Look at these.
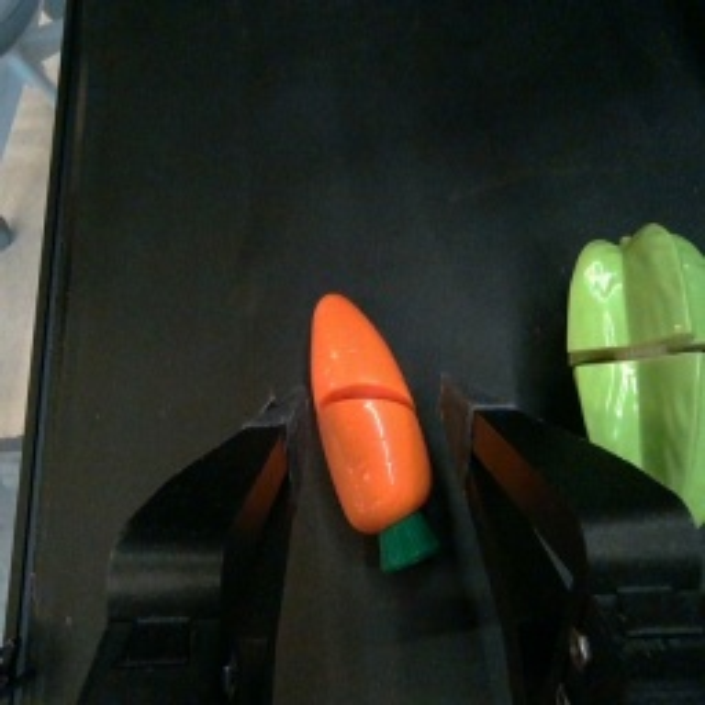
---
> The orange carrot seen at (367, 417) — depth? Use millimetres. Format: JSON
{"result_mm": 139}
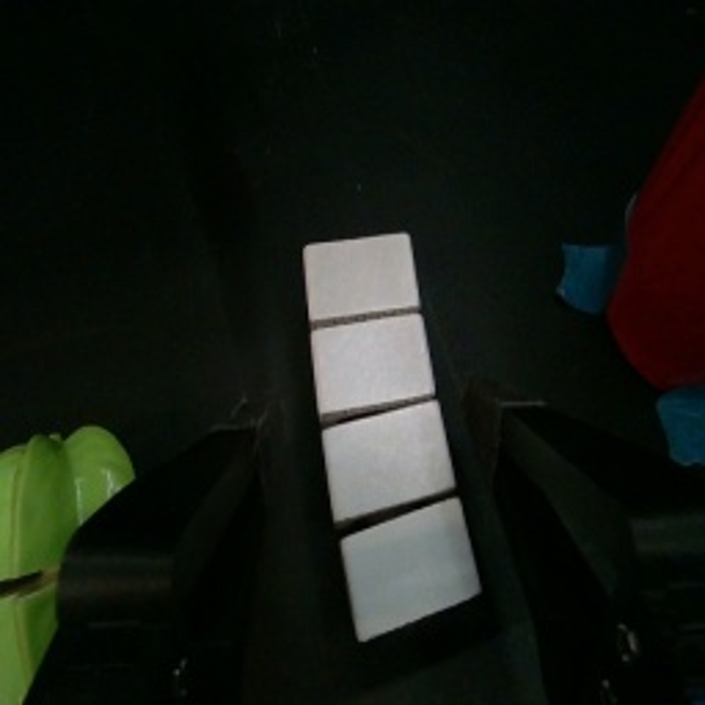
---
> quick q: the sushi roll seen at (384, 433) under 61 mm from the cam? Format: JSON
{"result": false}
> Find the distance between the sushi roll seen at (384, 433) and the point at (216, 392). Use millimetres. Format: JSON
{"result_mm": 71}
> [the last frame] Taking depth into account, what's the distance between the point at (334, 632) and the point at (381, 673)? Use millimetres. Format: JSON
{"result_mm": 18}
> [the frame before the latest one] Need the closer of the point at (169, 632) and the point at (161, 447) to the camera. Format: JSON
{"result": "point at (169, 632)"}
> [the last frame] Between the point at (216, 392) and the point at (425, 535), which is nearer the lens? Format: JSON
{"result": "point at (425, 535)"}
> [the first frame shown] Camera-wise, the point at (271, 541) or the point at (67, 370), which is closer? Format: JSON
{"result": "point at (271, 541)"}
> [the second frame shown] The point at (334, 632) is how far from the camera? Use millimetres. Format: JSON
{"result_mm": 141}
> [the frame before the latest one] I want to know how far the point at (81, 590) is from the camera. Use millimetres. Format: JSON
{"result_mm": 170}
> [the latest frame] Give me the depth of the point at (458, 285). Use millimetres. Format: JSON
{"result_mm": 179}
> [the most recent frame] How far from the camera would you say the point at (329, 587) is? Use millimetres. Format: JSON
{"result_mm": 145}
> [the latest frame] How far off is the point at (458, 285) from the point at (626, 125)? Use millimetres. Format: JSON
{"result_mm": 111}
